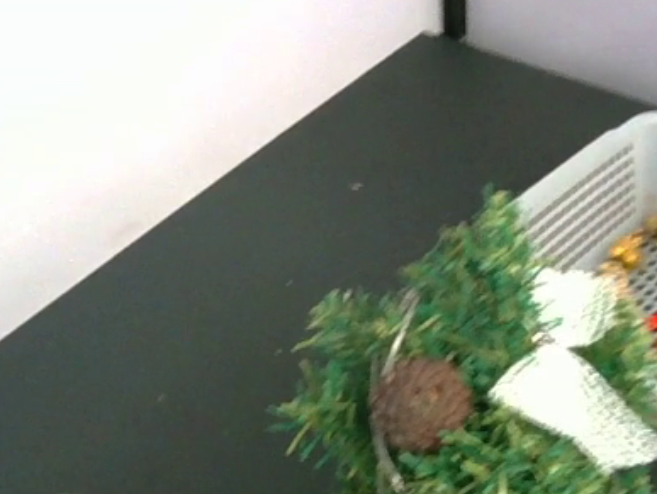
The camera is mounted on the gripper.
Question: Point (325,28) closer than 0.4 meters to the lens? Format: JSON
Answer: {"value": false}

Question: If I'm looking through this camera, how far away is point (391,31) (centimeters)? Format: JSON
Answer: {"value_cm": 91.7}

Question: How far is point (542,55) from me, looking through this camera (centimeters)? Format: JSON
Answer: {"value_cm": 93.7}

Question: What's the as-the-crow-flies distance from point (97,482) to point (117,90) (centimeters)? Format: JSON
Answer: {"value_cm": 35.5}

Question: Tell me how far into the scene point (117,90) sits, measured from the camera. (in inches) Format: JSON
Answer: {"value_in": 26.2}

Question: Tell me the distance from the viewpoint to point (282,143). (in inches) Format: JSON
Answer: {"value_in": 32.4}

